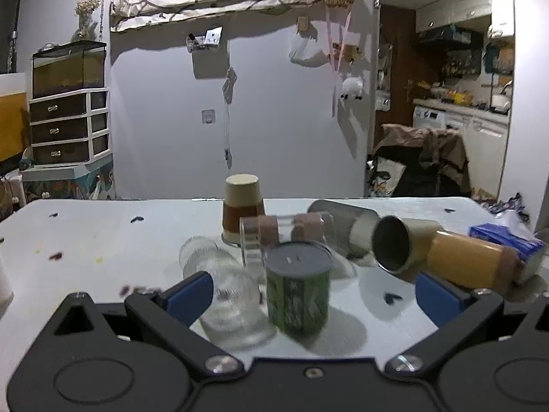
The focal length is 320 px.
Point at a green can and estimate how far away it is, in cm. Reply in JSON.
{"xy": [297, 267], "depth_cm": 30.9}
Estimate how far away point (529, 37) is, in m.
1.40
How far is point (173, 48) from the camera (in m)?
1.08
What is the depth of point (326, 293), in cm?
32.5
